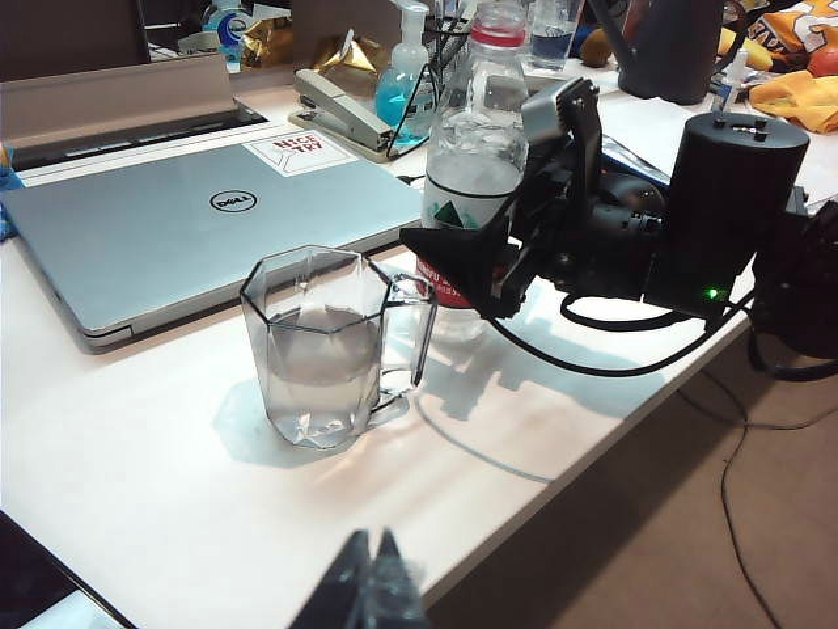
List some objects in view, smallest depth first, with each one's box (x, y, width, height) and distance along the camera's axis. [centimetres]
- clear glass mug: [240, 246, 196, 202], 29.9 cm
- silver Dell laptop: [3, 131, 416, 216], 46.1 cm
- blue soap dispenser bottle: [374, 0, 61, 145], 69.1 cm
- grey stapler: [288, 69, 106, 92], 69.6 cm
- gold foil bag: [312, 30, 78, 70], 73.5 cm
- gold foil bag: [241, 17, 52, 52], 86.1 cm
- small white bottle: [711, 48, 37, 63], 91.0 cm
- dark grey pitcher: [588, 0, 158, 105], 92.6 cm
- orange cloth: [749, 71, 89, 61], 97.2 cm
- drinking glass: [529, 0, 55, 71], 98.1 cm

